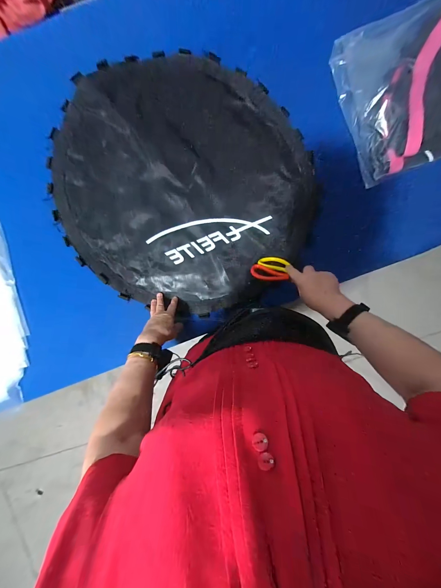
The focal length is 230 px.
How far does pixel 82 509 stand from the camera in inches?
10.01

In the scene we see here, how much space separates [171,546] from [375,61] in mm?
1107

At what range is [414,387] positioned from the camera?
0.363 meters

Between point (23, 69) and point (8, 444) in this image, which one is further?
point (8, 444)

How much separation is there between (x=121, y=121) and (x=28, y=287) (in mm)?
607

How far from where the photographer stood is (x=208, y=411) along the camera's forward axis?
21.3 cm

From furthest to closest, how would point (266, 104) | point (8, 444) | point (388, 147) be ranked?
point (8, 444), point (266, 104), point (388, 147)

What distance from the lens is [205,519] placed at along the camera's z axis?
0.164 metres

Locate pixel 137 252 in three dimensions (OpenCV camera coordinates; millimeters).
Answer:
(-254, -127, 715)

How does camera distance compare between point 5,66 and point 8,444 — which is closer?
point 5,66

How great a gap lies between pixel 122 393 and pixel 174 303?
30.9cm

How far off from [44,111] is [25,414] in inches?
81.47

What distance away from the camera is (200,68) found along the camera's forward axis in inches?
26.85

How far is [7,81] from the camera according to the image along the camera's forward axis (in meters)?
0.724

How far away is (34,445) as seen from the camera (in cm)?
180.7

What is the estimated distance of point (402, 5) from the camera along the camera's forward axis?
0.706 m

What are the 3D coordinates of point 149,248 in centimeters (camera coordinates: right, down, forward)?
(-21.9, -14.0, 71.4)

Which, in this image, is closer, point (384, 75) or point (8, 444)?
point (384, 75)

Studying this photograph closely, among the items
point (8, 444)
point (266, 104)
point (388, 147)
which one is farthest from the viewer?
point (8, 444)

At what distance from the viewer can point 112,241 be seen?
28.21 inches

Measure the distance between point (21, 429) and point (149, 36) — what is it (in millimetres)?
2493

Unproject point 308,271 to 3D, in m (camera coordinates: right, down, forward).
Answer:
(0.214, -0.054, 0.566)

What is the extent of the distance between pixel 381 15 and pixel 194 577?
1306 mm
